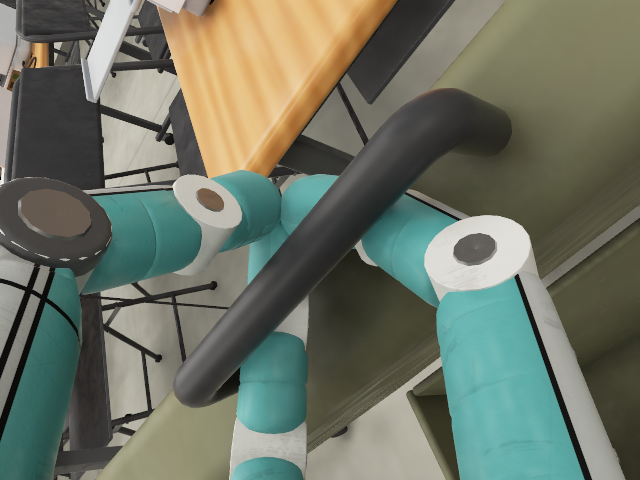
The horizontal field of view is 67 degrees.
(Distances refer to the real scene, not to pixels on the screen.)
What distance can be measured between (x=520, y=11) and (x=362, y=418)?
48.10 inches

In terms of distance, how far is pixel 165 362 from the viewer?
2.086 m

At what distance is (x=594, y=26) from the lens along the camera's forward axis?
0.097m

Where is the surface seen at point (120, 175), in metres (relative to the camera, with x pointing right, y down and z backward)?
(-0.918, -0.297, -2.238)

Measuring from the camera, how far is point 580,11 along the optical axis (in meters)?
0.099

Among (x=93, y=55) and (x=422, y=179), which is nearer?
(x=422, y=179)

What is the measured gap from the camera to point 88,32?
1.336m

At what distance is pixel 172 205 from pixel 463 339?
5.9cm

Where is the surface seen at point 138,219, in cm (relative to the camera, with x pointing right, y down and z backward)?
(-3.2, -0.4, -8.7)

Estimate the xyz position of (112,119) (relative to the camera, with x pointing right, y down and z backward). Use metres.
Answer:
(-1.424, -0.827, -3.338)

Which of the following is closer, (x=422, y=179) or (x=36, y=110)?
(x=422, y=179)

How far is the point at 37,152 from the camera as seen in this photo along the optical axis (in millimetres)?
1010

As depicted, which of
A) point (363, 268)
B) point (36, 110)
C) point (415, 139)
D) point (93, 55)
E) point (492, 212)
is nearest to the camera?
point (415, 139)

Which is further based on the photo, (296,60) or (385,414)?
(385,414)

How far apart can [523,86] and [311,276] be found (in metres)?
0.062

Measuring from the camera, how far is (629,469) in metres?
0.753

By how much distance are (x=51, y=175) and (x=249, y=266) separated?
1008 millimetres

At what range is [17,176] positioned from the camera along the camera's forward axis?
96.1cm

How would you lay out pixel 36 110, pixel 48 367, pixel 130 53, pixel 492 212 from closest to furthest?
pixel 48 367 → pixel 492 212 → pixel 36 110 → pixel 130 53

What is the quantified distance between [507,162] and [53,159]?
1089mm

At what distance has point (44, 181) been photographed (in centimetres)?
7.9

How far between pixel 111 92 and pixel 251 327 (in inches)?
150.75

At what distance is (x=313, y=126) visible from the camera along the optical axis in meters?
1.594
